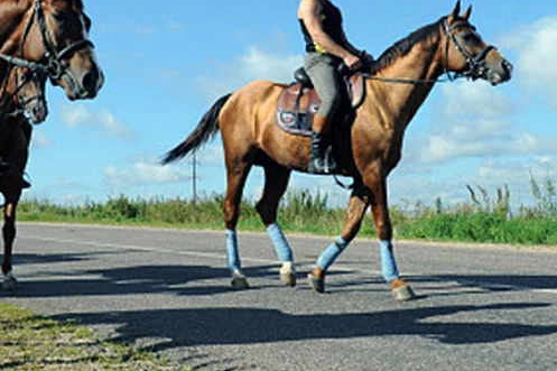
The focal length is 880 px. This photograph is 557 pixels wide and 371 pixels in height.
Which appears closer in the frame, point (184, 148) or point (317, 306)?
point (317, 306)

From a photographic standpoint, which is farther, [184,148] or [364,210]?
[184,148]

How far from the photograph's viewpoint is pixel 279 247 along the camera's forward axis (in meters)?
9.49

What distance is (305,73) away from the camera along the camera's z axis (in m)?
9.52

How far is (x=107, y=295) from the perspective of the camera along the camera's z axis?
862 centimetres

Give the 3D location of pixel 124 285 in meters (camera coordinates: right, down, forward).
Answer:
(-1.67, 1.09, 9.54)

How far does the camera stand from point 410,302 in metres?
8.06

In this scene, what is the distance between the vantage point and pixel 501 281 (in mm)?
9652

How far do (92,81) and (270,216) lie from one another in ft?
16.8

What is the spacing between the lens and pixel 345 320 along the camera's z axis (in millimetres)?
7053

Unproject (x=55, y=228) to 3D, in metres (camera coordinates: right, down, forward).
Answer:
(-6.26, 1.20, 24.37)

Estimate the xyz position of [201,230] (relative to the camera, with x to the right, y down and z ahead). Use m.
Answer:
(-1.92, 1.11, 21.77)

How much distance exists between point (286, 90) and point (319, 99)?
624 millimetres

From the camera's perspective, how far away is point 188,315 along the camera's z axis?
7224mm

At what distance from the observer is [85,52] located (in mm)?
5189

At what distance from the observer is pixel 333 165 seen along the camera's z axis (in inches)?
362

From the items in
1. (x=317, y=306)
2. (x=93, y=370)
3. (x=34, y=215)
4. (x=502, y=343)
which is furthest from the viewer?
(x=34, y=215)

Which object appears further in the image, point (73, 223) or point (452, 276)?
point (73, 223)

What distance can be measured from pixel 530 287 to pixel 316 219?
1492 centimetres

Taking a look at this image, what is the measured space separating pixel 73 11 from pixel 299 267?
6.66 m

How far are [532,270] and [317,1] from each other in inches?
175

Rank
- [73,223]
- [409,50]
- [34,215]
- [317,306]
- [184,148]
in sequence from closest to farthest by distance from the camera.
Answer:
[317,306]
[409,50]
[184,148]
[73,223]
[34,215]

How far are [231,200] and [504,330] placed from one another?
13.7 ft
